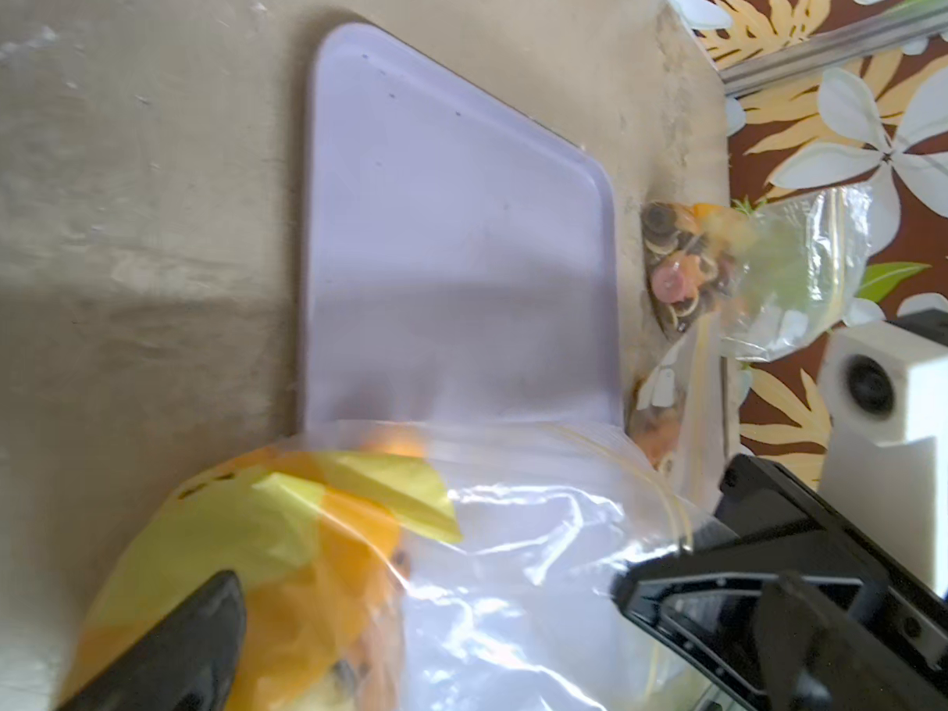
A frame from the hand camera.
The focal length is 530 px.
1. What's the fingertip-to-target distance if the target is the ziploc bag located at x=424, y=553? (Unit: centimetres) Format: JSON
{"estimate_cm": 6.5}
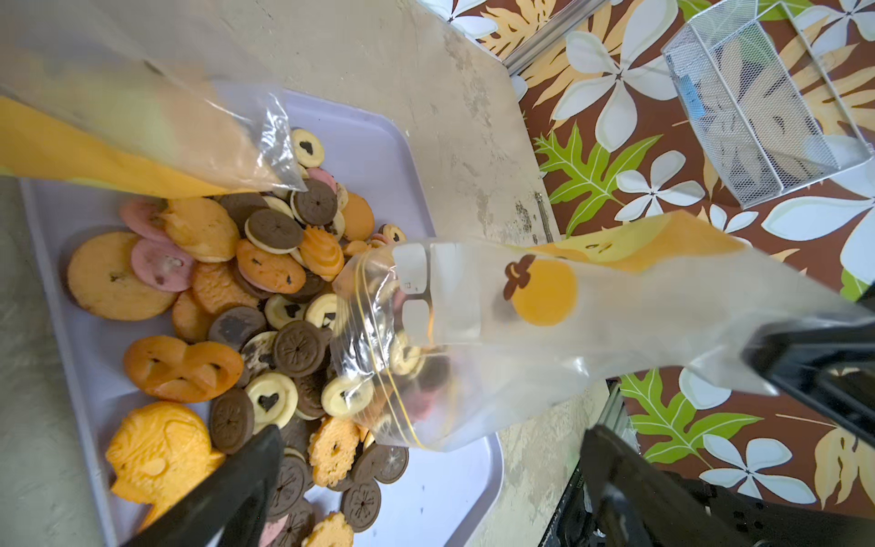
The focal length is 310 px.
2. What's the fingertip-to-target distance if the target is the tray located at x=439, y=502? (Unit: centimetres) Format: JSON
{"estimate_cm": 21.8}
